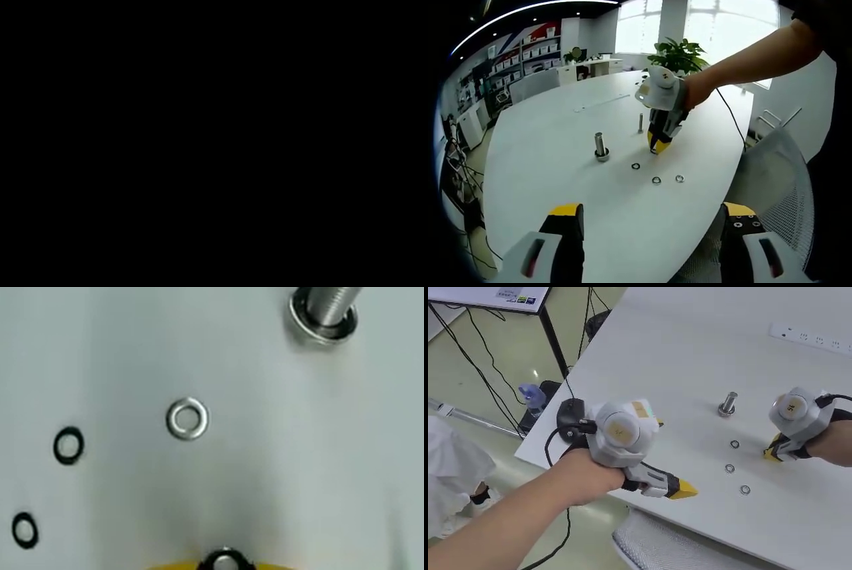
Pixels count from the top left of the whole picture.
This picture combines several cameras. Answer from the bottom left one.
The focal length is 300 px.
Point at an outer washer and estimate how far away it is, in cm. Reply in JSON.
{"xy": [24, 531], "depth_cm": 12.6}
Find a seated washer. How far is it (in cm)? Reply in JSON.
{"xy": [300, 318], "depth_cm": 13.0}
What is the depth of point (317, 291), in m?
0.116
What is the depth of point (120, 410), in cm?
13.9
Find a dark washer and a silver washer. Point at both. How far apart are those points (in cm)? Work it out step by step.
Dark washer: at (69, 446), depth ≈ 13.5 cm
Silver washer: at (189, 417), depth ≈ 13.8 cm
Difference in the image plane ≈ 6.1 cm
Depth difference = 13.8 - 13.5 = 0.3 cm
Total distance = √(difference in the image plane² + depth difference²) = √(6.1² + 0.3²) = 6.1 cm
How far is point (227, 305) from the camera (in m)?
0.150
